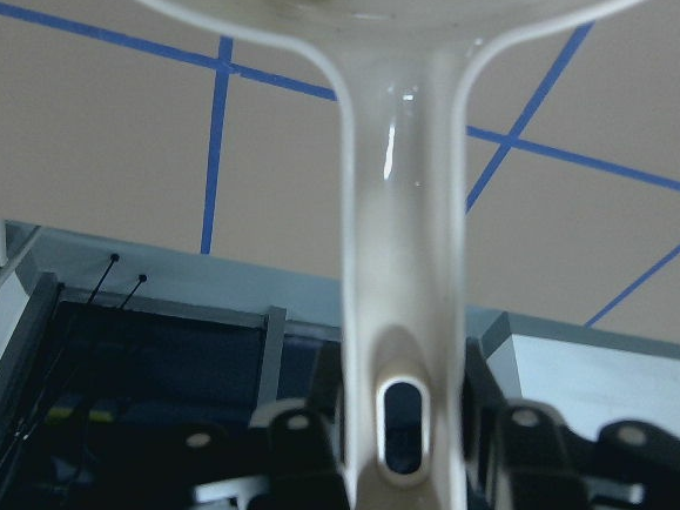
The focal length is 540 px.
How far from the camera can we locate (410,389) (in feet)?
0.473

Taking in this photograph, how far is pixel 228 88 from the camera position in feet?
1.418

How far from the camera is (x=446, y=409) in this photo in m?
0.140

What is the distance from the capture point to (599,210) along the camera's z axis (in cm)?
51.0

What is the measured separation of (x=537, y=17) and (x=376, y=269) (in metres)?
0.089

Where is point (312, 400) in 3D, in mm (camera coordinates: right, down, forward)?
(-6, 32, 121)

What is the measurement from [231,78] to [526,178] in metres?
0.268

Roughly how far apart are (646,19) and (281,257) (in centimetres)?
38.8

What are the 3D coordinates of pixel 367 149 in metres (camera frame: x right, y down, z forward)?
(0.007, -0.029, 0.148)

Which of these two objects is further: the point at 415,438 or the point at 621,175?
the point at 621,175

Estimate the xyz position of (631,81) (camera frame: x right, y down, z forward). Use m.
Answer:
(0.223, -0.133, 0.409)

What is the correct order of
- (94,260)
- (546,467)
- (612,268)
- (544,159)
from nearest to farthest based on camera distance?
1. (546,467)
2. (544,159)
3. (612,268)
4. (94,260)

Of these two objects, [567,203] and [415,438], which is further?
[567,203]

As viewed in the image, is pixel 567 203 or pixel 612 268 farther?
pixel 612 268

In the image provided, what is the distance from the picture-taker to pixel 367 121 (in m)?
0.148

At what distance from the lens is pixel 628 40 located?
385 mm

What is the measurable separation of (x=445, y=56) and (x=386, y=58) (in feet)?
0.053

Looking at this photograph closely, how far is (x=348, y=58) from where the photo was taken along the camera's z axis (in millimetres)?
150

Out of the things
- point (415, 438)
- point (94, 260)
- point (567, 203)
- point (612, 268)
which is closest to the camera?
point (415, 438)

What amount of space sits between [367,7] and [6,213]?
1.676 feet

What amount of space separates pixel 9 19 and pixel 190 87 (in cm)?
13.1

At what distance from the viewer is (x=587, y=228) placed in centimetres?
52.9

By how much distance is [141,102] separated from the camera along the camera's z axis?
1.460 feet
